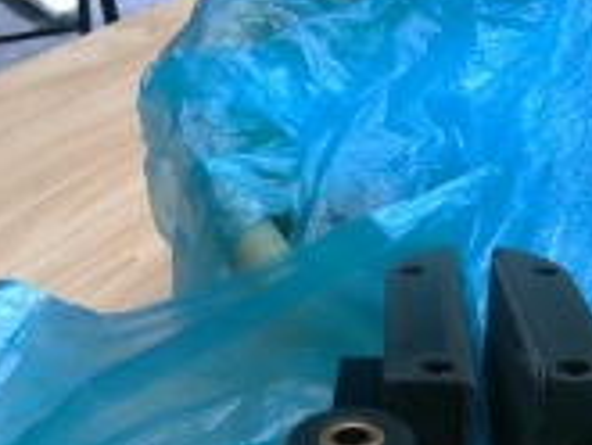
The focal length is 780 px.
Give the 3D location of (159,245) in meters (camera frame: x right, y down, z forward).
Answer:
(-0.069, 0.013, 0.418)

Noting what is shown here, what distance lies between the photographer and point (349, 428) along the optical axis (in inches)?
2.72

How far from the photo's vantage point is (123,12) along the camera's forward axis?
70.74 inches

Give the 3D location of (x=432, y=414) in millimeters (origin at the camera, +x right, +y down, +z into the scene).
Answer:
(13, 19, 74)

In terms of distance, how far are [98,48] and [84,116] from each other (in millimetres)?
79

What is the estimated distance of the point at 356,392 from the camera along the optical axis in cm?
8.4

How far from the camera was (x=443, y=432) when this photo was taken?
0.074 metres

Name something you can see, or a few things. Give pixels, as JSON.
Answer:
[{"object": "blue bag", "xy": [536, 95]}]

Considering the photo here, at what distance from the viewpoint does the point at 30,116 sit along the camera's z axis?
1.642ft

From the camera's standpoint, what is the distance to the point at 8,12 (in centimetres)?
177.1

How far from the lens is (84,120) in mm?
500

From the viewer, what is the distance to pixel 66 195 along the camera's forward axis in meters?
0.448
